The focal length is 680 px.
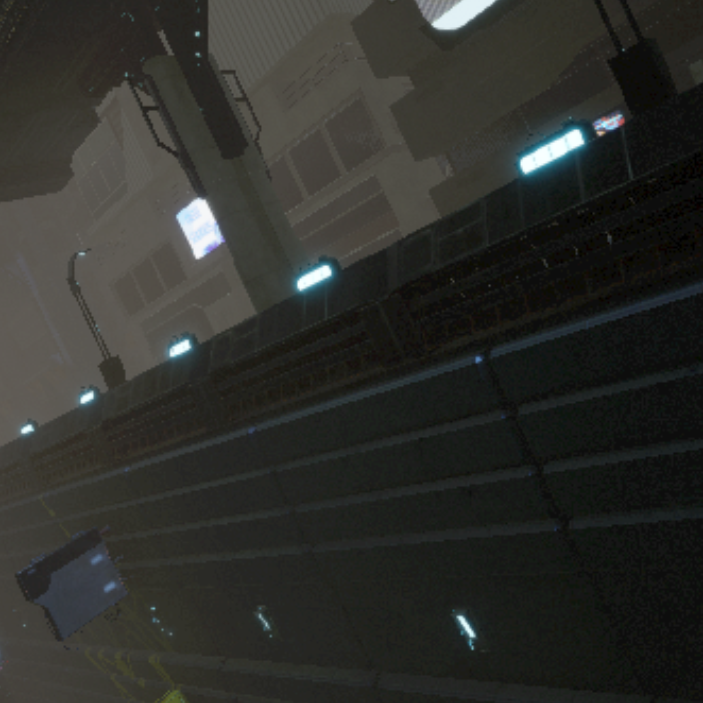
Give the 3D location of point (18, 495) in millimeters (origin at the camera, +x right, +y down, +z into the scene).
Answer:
(-12719, 5433, 25641)

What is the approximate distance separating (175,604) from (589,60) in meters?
19.5

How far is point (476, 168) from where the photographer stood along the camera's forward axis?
821 inches

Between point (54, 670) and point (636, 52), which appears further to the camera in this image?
point (54, 670)

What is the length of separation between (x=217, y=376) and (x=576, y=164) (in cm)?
932

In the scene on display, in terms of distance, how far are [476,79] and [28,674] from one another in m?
30.8

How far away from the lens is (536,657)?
12037 millimetres

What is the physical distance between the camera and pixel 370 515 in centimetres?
1304

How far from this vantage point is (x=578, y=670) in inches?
455

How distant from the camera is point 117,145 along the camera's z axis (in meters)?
39.4

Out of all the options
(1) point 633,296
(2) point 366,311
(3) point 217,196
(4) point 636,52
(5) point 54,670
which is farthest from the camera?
(5) point 54,670

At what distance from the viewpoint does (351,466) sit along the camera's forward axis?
1289cm

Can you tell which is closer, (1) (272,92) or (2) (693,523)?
(2) (693,523)

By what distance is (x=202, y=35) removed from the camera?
1654 centimetres

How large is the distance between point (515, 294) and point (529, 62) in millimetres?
11478

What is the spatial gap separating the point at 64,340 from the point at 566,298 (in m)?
47.0

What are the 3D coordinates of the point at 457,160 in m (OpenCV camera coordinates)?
(3.52, -6.45, 22.61)

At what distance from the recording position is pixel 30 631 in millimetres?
29090

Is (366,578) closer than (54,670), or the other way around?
(366,578)

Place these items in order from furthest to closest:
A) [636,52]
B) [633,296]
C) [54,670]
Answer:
[54,670] → [636,52] → [633,296]

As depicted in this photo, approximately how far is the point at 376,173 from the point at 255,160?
437 inches

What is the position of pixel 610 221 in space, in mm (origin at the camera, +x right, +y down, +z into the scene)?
(3408, -1737, 9057)

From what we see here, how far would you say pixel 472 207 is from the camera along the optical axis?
10.8m
